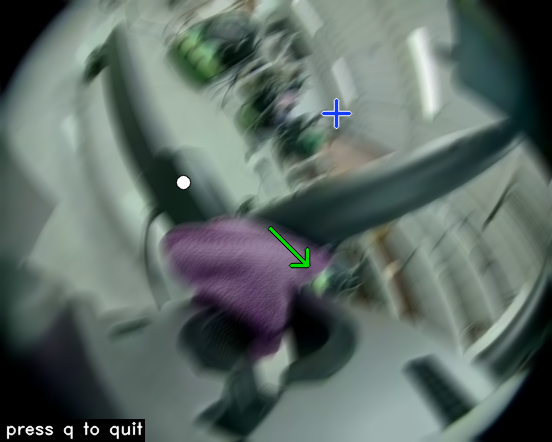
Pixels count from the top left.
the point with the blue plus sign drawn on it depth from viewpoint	3.949 m
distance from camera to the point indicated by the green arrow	0.096 m
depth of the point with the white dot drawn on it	0.091 m
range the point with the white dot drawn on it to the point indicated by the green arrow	0.118 m
